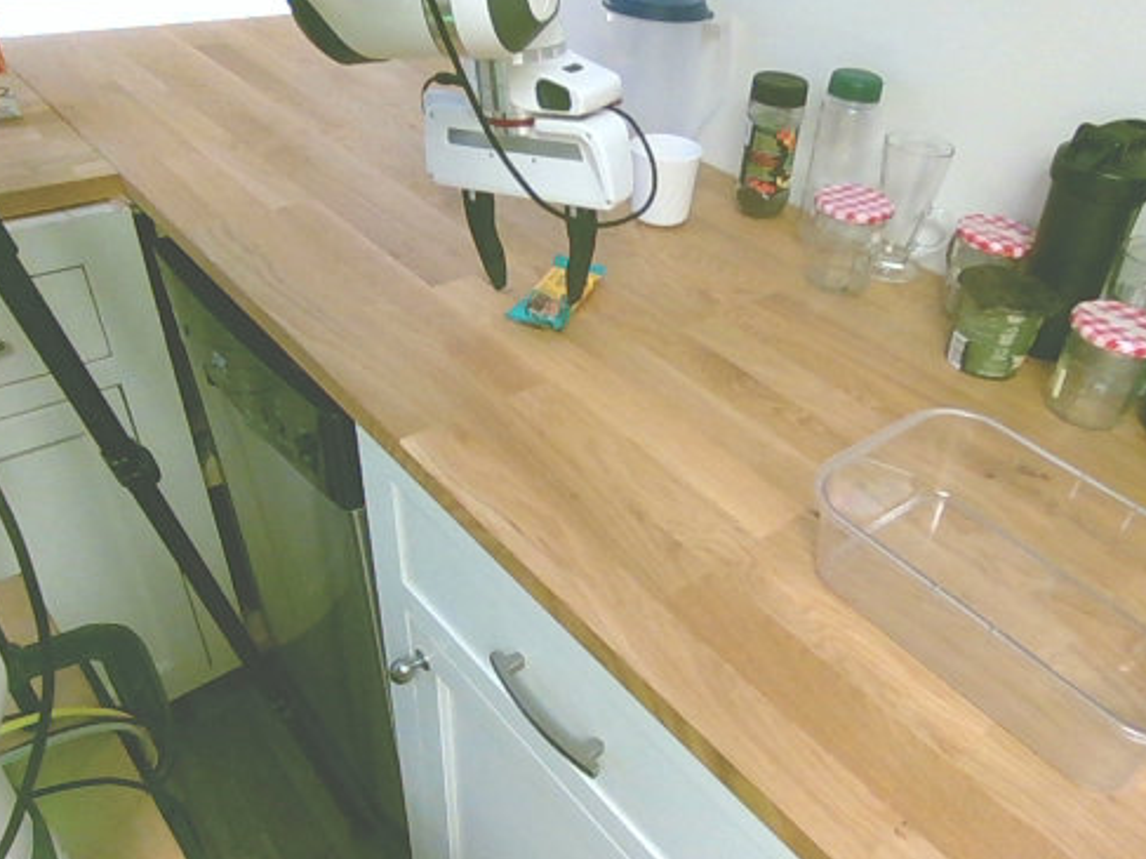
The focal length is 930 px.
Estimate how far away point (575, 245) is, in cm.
81.3
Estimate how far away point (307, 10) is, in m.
0.631
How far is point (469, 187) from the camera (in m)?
0.830
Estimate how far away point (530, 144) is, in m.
0.778
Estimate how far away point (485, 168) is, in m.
0.809
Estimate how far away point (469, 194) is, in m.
0.841
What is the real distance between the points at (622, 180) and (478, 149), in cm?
13.5
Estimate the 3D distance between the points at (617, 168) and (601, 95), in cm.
5.7
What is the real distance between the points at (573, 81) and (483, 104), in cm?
7.6
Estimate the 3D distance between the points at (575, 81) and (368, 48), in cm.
15.8
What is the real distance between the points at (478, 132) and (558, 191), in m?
0.090
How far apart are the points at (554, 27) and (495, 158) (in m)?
0.121
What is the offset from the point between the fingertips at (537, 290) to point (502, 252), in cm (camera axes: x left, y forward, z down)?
3.4, 0.5, -3.6
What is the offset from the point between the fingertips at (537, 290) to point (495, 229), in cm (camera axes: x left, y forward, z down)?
3.7, -1.3, -5.5
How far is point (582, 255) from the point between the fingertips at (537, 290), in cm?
7.0
